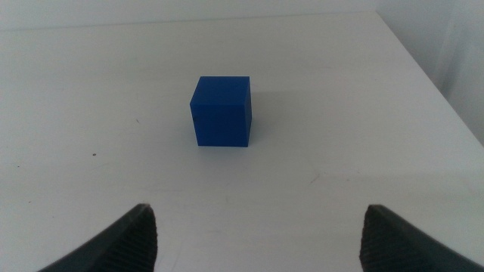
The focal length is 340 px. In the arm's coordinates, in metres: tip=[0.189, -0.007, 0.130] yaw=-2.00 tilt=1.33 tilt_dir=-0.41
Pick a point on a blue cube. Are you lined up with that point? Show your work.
Blue cube: pixel (221, 106)
Where the gripper would land if it went straight down: below the picture
Offset right in the picture ≈ -0.028 m
Offset up in the picture ≈ 0.189 m
Picture right, in the arm's axes = (cos(yaw), sin(yaw)) = (cos(-2.00), sin(-2.00)) = (-0.416, -0.909)
Picture up, in the arm's axes = (-sin(yaw), cos(yaw)) = (0.909, -0.416)
Move = offset right · picture right + offset up · picture up = -0.028 · (-0.416, -0.909) + 0.189 · (0.909, -0.416) = (0.183, -0.053) m
New position = tip + move = (0.189, -0.007) + (0.183, -0.053) = (0.372, -0.060) m
Length of the move = √(0.183² + (-0.053)²) = 0.191 m
Lined up (within 0.02 m)? 0.191 ≥ 0.02, so no
